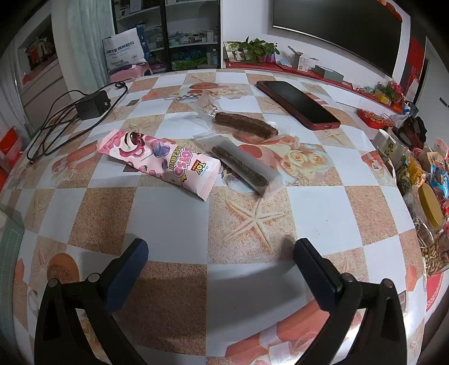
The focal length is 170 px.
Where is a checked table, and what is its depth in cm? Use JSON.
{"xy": [174, 213], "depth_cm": 12.6}
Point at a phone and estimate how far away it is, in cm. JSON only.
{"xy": [297, 105], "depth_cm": 21.3}
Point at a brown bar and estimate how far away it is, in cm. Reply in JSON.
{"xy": [245, 125], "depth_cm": 17.7}
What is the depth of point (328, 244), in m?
0.109
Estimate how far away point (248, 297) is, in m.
0.091
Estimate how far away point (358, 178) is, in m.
0.146
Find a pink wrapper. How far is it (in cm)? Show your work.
Pixel: (160, 161)
Endpoints: (150, 175), (167, 139)
Span in pixels = √((167 - 150)² + (175 - 139)²) = 40 px
Real span ≈ 3.5 cm
Depth = focal length · real span / span in pixels = 170 · 3.5 / 40 = 14.9 cm
